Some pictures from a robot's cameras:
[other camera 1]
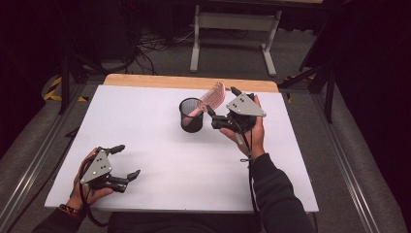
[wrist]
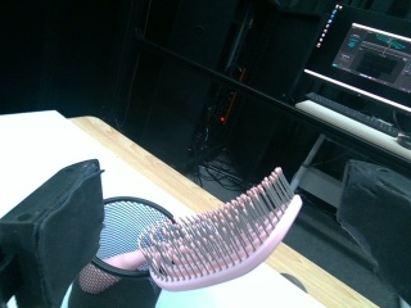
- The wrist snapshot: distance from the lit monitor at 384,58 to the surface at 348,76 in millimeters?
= 159
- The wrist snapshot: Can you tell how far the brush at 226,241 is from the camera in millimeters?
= 161
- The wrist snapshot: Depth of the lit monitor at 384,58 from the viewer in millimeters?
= 1301
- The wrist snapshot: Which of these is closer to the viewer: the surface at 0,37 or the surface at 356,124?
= surface at 0,37
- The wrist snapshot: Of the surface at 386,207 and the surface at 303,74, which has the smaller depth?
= surface at 386,207
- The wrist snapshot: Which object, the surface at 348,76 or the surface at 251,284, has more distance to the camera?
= surface at 348,76
